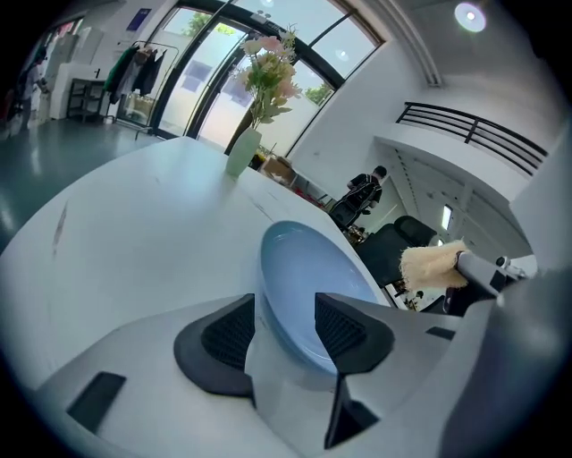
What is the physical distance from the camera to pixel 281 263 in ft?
0.633

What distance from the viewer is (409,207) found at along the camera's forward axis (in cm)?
373.5

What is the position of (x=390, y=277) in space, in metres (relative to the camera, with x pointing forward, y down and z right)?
(0.700, 0.312, 0.651)

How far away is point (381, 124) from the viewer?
6.593 ft

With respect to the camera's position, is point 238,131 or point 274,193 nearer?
point 274,193

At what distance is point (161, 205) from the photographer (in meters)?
0.134

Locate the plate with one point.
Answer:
[308,282]

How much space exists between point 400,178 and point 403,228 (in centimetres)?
340.7

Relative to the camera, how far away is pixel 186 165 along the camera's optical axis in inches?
8.92

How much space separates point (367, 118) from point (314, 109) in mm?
1054

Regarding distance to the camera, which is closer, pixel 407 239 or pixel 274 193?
pixel 274 193

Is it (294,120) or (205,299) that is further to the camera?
(294,120)

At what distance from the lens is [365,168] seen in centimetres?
258.7

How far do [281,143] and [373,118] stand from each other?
1895 mm

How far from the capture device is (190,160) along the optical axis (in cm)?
25.1

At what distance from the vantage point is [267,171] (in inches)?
77.63

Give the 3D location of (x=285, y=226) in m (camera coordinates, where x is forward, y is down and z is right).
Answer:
(0.239, -0.003, -0.002)

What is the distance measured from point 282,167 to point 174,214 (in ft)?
6.931
